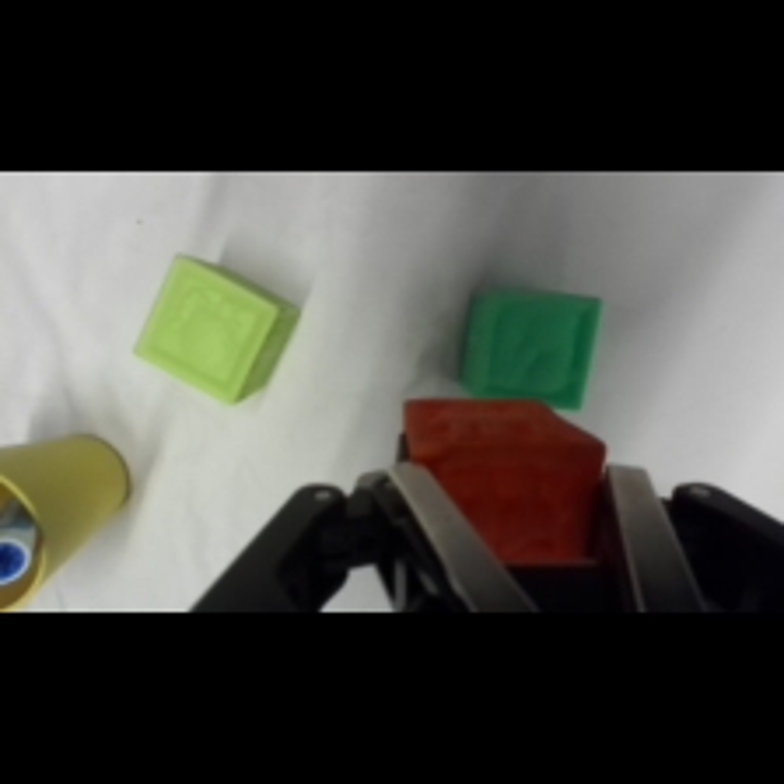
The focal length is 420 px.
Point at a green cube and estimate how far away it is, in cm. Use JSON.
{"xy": [208, 327], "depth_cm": 20.7}
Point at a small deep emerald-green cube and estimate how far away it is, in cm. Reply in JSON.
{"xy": [519, 344], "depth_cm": 20.2}
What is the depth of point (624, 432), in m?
0.266
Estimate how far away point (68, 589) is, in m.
0.286
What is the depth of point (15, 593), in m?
0.206
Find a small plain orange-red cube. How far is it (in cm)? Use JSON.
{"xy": [526, 477], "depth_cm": 12.0}
